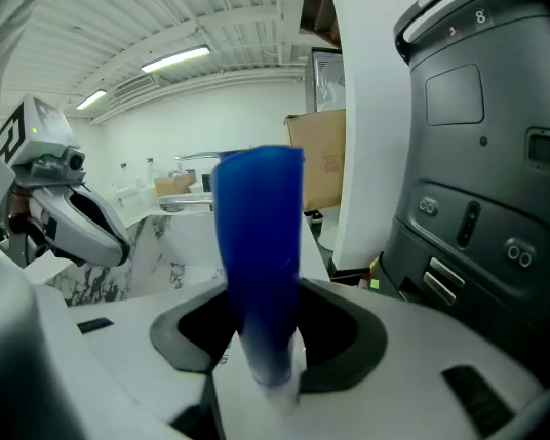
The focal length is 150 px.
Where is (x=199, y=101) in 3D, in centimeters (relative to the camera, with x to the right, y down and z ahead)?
(-162.3, -254.7, 255.9)

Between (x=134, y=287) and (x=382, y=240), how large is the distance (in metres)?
0.912

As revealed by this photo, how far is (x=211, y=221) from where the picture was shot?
0.364 meters

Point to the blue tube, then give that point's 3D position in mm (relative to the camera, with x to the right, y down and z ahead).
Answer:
(260, 233), at (-6, 6, 68)

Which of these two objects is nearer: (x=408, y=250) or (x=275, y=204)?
(x=275, y=204)

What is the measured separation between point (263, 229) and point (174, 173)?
3.721 m

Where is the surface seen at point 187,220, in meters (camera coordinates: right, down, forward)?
(-0.224, 0.003, 0.364)

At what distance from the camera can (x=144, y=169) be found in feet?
10.422

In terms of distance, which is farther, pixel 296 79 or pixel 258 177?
pixel 296 79

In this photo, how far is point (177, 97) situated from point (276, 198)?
426.5cm

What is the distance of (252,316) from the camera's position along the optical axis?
0.083 m

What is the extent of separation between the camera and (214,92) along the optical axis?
2.494 metres

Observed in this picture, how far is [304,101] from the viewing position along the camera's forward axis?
8.441 ft

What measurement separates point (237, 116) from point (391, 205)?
324.0 cm

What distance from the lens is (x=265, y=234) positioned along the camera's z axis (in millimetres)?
68

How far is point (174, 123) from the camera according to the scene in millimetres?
2750

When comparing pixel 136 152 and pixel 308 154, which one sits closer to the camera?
pixel 308 154

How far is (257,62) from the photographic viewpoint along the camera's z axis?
206.1 cm
